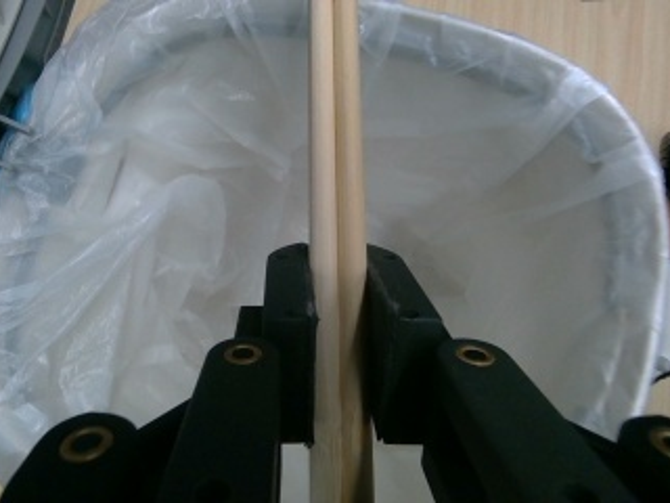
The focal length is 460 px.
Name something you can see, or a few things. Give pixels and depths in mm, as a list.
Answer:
- chopsticks [333, 158]: 103 mm

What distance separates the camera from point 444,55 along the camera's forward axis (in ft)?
0.534

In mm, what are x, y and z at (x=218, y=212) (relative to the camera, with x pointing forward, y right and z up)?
(250, -65, 22)

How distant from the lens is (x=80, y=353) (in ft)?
0.500

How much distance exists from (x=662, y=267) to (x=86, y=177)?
189 millimetres

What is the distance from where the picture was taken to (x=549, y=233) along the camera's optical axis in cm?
17.8

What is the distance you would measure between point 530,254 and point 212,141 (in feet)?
0.514

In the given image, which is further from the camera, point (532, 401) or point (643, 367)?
point (643, 367)

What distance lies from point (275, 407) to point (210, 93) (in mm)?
182

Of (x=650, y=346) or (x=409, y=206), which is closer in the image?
(x=650, y=346)

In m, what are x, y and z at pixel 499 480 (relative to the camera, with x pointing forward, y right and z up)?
(0.053, 0.018, -0.026)

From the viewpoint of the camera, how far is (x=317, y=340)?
91 millimetres

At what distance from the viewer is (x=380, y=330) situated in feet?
0.281

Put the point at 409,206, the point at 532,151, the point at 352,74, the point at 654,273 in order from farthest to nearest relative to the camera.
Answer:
1. the point at 409,206
2. the point at 532,151
3. the point at 654,273
4. the point at 352,74

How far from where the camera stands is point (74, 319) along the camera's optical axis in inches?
6.01

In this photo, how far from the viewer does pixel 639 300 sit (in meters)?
0.134

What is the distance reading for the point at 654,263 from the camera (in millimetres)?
135

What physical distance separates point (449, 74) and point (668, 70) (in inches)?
13.63
